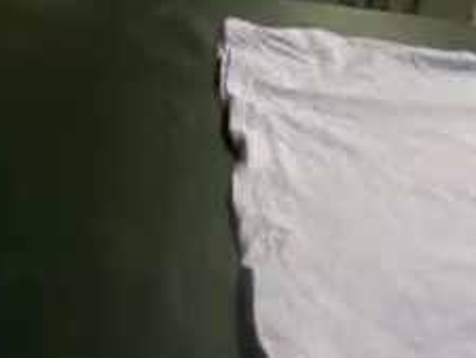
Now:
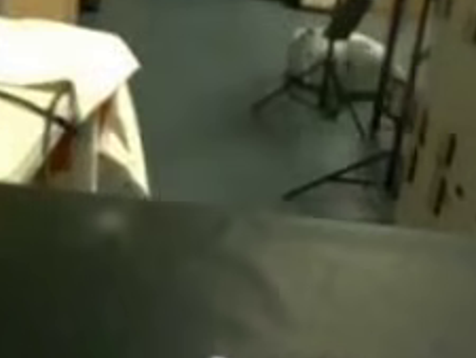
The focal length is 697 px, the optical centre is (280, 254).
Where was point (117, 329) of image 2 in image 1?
[54, 60]
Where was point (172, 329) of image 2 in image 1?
[105, 62]
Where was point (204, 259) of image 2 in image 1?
[139, 17]
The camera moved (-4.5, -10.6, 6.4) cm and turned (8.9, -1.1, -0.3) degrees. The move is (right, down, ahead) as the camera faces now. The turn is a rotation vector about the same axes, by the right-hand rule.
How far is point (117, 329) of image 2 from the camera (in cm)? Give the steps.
Same point in image 1: (54, 60)
Lens distortion: small
With the camera's turn undone = (54, 60) rotated by (-8.9, 1.1, 0.3) degrees = (76, 172)
Shift in y = 172 - 329 = -157 px
Pixels from centre = 172 - 254 = -82 px
Depth = (focal length * move down - pixels from centre * move ahead) / shift = (697 * (-10.6) - (-82) * 6.4) / (-157) = (-7388.2 - (-524.8)) / (-157) = -6863.4 / (-157) = 43.7 cm
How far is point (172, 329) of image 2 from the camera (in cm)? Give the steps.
Same point in image 1: (105, 62)
Lens distortion: small
With the camera's turn undone = (105, 62) rotated by (-8.9, 1.1, 0.3) degrees = (125, 174)
Shift in y = 174 - 329 = -155 px
Pixels from centre = 174 - 254 = -80 px
Depth = (focal length * move down - pixels from centre * move ahead) / shift = (697 * (-10.6) - (-80) * 6.4) / (-155) = (-7388.2 - (-512)) / (-155) = -6876.2 / (-155) = 44.4 cm
